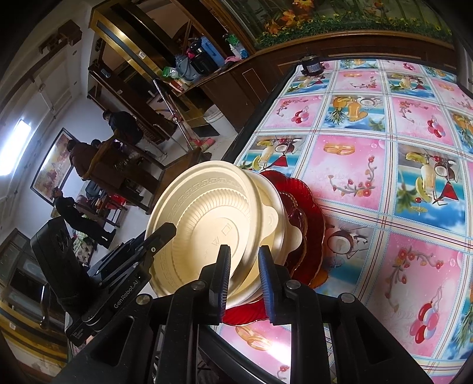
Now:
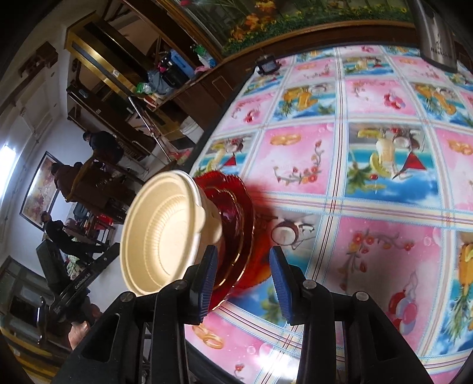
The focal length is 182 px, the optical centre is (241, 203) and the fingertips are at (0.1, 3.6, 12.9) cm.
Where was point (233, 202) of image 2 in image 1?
[294, 206]
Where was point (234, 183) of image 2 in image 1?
[297, 187]
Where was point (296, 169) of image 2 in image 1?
[351, 182]
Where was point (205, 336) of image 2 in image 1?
[249, 338]
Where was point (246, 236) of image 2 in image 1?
[308, 241]
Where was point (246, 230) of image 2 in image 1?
[308, 236]
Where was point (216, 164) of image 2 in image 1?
[264, 162]
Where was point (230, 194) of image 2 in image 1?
[289, 197]
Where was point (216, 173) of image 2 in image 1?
[277, 173]
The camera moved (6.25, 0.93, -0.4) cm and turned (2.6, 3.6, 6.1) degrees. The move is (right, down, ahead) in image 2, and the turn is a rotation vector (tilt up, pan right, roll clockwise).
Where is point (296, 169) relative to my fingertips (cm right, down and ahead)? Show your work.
Match in image 1: (351, 182)
Lens distortion: too large to triangulate
Depth ≈ 23.6 cm
Right of the camera ≈ 7.4 cm
Down from the camera ≈ -4.5 cm
Offset = (right, down, depth) - fingertips = (7.4, -4.5, 23.6) - (0.1, 3.6, 12.9) = (7.3, -8.1, 10.7) cm
Would the fingertips close on that exact spot? no
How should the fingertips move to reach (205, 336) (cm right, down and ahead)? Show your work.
Match in image 1: (249, 338)
Lens distortion: too large to triangulate
Depth ≈ 17.9 cm
Right of the camera ≈ -4.5 cm
Down from the camera ≈ 16.6 cm
Offset = (right, down, depth) - fingertips = (-4.5, 16.6, 17.9) - (0.1, 3.6, 12.9) = (-4.6, 13.0, 5.0) cm
Would the fingertips close on that exact spot? no
